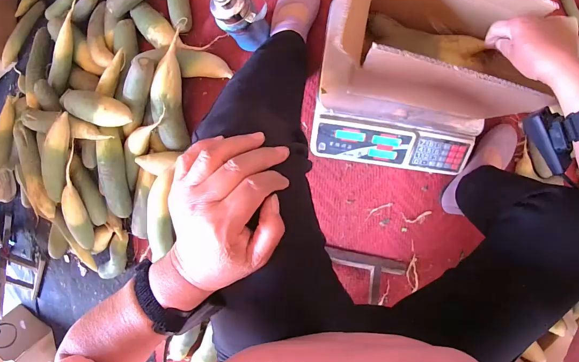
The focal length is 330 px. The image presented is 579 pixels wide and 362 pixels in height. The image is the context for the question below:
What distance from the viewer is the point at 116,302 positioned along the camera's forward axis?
275 millimetres

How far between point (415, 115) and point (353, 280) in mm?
407

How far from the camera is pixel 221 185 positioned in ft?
0.761

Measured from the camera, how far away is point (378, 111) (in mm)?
561

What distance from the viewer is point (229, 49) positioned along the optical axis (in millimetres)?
621

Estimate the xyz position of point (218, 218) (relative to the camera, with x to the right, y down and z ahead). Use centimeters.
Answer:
(-5.0, 2.6, 22.5)

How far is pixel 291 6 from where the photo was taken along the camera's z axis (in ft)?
1.908

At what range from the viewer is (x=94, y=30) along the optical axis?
0.627 metres

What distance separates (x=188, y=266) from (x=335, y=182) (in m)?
0.489

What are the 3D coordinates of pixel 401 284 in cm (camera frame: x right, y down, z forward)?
(26.2, 25.3, 73.5)

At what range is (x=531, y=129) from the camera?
28.0 cm

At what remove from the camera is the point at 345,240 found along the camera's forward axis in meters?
0.732

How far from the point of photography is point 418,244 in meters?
0.716

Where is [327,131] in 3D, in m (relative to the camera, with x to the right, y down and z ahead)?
(0.071, -0.093, 0.619)

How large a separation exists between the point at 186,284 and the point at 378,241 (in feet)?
1.802
